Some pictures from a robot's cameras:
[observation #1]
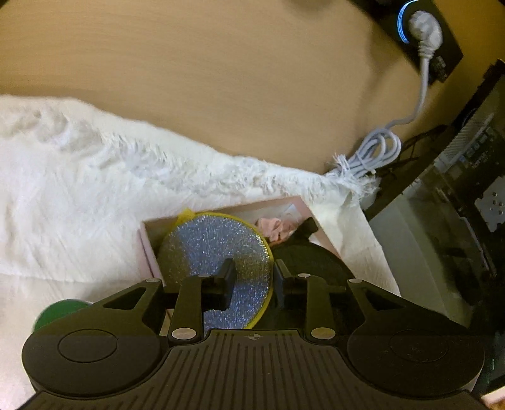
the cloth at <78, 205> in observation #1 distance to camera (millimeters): 164
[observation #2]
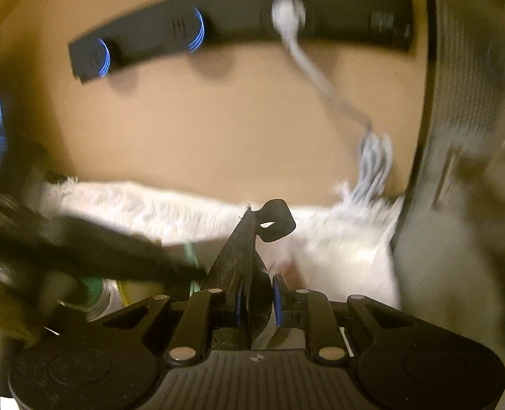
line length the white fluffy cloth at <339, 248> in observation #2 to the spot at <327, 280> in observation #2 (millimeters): 51
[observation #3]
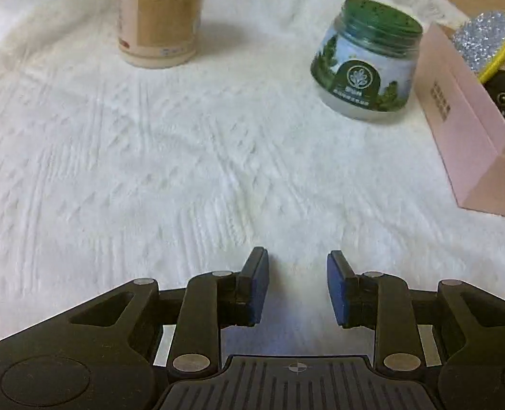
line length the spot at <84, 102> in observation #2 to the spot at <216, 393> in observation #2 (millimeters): 477
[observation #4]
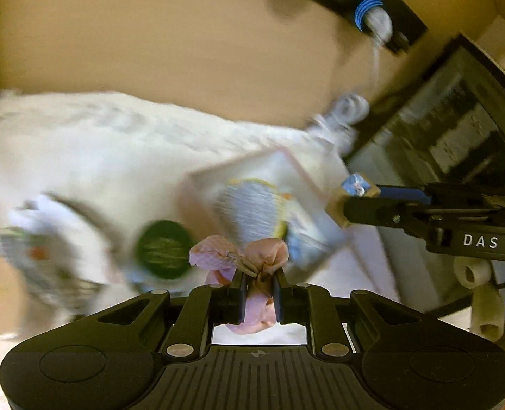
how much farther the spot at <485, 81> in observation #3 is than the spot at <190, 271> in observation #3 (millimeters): 60
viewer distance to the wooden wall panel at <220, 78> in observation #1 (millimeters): 198
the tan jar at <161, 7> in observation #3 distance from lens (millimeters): 234
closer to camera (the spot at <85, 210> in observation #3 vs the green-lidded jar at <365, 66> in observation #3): spot at <85, 210> in observation #3
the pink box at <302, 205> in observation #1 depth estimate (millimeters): 277
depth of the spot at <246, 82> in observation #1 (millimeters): 205
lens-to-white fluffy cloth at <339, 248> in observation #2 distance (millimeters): 343
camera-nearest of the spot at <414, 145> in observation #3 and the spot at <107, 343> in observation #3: spot at <107, 343> in observation #3
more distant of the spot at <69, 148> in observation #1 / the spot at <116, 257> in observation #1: spot at <116, 257> in observation #1
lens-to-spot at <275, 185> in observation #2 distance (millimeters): 368
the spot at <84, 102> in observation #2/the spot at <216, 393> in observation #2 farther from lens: spot at <84, 102> in observation #2
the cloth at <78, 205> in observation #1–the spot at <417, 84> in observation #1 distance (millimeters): 444
